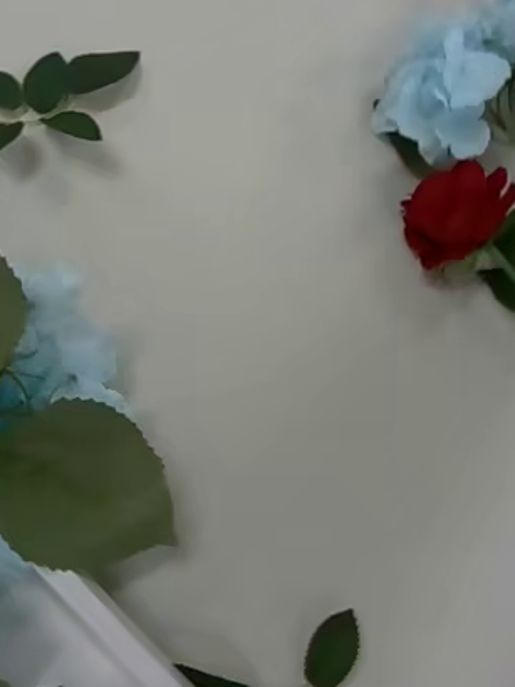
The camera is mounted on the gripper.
The camera sees the surface at 239,429 at a depth of forty-three centimetres.
Of the surface at 361,186 and the surface at 265,356, nearest the camera position is the surface at 265,356.
The 3D distance between the surface at 76,480 and the surface at 239,429 comes to eleven centimetres.
The surface at 324,674 appears at a camera distance of thirty-nine centimetres.
The distance between the lens and the surface at 155,36 is fifty-two centimetres.
The depth at the surface at 76,480 is thirty-five centimetres.
